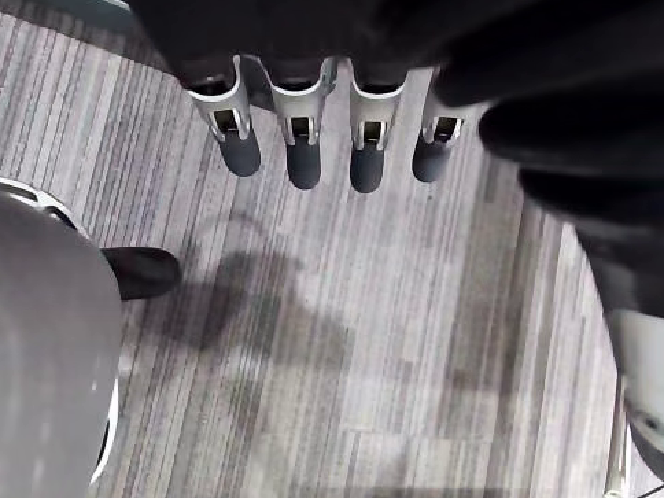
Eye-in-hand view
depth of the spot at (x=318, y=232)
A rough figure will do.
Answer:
66 centimeters
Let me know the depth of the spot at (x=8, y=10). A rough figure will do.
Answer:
55 centimeters
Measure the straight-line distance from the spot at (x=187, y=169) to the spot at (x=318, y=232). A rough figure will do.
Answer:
21 centimeters
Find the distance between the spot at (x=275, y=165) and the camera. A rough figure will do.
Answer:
64 centimeters
